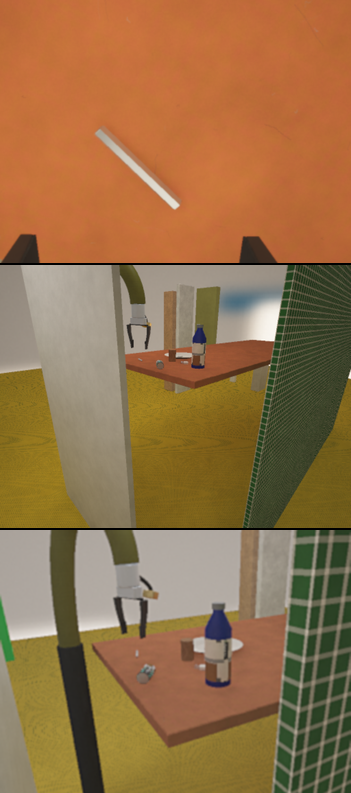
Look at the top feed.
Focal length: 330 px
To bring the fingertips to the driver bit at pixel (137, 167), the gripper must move 0.0 centimeters left, 1.0 centimeters up and 6.1 centimeters forward.
